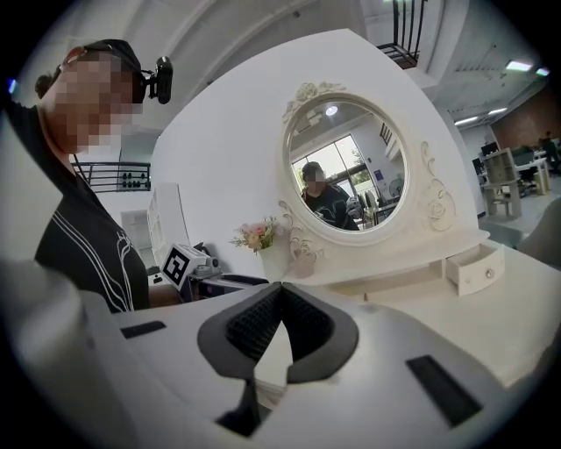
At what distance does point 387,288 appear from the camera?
34.2 centimetres

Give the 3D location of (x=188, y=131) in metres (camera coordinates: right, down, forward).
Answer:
(-1.038, -0.967, 1.124)

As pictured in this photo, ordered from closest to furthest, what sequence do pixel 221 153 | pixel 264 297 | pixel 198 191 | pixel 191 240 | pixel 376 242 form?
pixel 264 297, pixel 376 242, pixel 221 153, pixel 198 191, pixel 191 240

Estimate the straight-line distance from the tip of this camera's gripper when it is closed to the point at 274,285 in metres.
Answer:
0.007

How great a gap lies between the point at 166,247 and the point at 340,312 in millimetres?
1546

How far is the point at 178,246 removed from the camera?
203 millimetres

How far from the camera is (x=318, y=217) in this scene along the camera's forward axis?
21.50 inches

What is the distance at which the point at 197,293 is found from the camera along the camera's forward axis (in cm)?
18.6

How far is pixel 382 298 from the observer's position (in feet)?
1.02

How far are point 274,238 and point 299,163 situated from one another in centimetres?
36.8

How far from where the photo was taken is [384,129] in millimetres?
372

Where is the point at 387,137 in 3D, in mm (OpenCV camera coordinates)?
(396, -311, 374)

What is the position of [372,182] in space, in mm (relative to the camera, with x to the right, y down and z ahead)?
(347, -143, 450)

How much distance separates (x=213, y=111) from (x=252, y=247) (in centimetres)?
117.8

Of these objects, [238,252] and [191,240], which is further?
[191,240]

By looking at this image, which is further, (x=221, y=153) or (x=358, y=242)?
(x=221, y=153)

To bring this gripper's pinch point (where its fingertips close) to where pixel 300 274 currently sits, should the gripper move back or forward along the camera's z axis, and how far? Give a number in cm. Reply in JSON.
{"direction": "forward", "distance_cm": 38.4}

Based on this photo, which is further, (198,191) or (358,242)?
(198,191)

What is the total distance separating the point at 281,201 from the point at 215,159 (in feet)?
2.17

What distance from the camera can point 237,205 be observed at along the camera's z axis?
758mm

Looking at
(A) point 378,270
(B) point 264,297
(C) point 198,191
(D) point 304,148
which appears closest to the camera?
(B) point 264,297

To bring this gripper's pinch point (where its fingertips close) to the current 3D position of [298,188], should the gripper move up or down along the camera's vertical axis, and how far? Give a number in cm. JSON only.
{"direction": "up", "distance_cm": 19.4}

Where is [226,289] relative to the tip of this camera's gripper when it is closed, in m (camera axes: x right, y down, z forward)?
(-0.086, 0.063, 0.087)

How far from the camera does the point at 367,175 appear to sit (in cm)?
45.7

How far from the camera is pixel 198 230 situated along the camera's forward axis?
108.2cm

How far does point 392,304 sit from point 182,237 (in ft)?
5.44

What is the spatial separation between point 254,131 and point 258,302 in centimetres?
79.3
